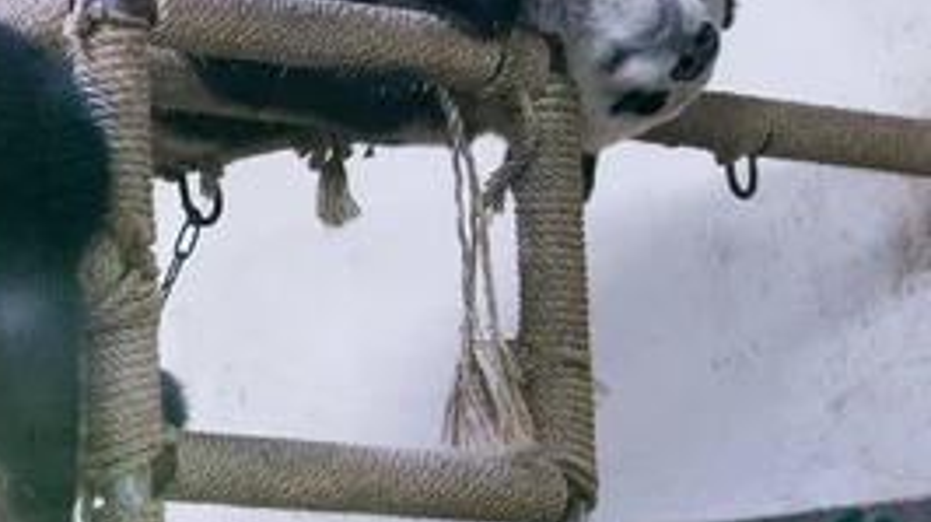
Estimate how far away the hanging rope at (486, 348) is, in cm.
563.3
